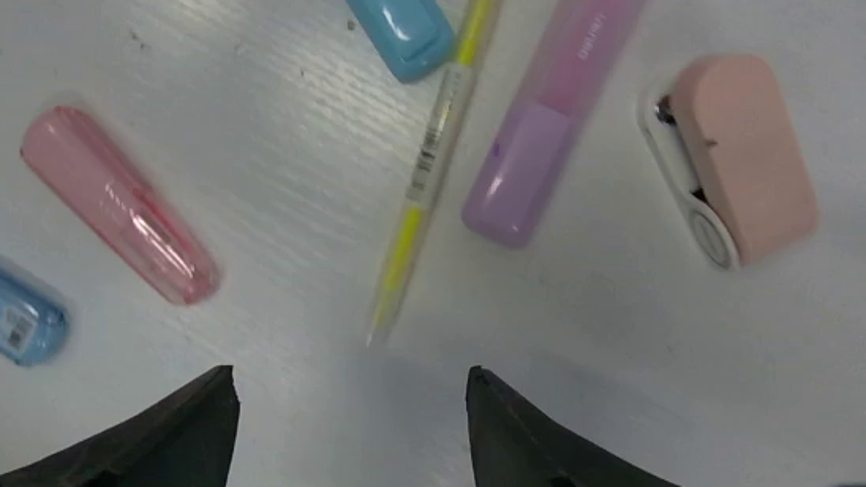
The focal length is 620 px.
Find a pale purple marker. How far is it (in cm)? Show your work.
Position in the image: (566, 86)
Endpoints: (531, 59), (600, 92)
Span in the image = √((600 − 531)² + (92 − 59)²) = 76 px
True span ≈ 2.4 cm
Distance from the camera = focal length × true span / span in the image = 620 × 2.4 / 76 = 19.6 cm
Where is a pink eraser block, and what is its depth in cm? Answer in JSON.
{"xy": [741, 152], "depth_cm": 17.0}
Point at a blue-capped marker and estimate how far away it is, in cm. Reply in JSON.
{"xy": [384, 0], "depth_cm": 19.3}
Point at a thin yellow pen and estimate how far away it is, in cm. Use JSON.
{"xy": [440, 135], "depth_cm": 20.9}
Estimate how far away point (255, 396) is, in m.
0.242
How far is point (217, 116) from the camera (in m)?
0.221
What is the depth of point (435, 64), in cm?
20.5
